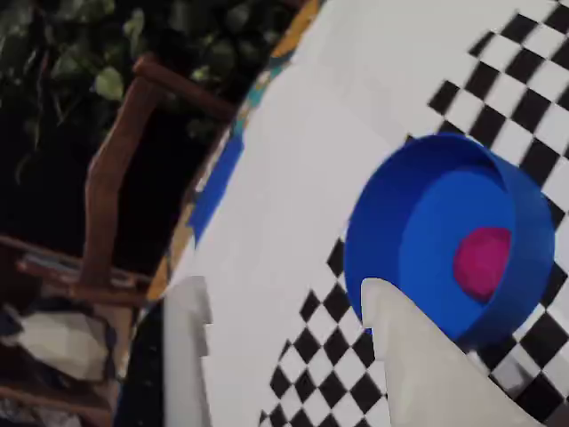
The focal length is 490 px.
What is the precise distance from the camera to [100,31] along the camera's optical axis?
2.409 feet

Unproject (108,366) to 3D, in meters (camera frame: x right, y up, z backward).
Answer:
(-0.593, -0.436, -1.180)

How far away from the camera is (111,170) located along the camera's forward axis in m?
0.68

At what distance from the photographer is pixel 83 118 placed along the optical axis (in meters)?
0.86

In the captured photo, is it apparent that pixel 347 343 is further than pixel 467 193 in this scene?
Yes

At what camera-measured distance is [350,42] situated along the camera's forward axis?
14.17 inches

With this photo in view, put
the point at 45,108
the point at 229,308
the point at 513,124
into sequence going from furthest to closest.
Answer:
1. the point at 45,108
2. the point at 229,308
3. the point at 513,124

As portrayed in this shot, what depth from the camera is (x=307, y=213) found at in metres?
0.35

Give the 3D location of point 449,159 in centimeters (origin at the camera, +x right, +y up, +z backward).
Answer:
(6.6, 2.6, -24.3)

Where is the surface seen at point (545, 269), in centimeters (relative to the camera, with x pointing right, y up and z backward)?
(9.7, -2.5, -18.8)

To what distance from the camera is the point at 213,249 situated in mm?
456

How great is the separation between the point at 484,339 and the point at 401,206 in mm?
95

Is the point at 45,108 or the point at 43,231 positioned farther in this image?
the point at 43,231

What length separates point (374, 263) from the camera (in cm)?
25.8

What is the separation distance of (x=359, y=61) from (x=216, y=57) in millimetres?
532

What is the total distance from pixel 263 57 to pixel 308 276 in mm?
647

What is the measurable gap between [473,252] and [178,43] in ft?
2.55

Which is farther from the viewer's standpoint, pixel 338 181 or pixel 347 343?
pixel 338 181

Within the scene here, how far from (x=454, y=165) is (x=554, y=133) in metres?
0.06

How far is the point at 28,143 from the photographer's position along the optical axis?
830mm

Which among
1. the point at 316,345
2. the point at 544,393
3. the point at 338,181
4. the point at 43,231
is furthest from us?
the point at 43,231

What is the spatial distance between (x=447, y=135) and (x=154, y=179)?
2.714ft

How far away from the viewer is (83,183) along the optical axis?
3.159 feet
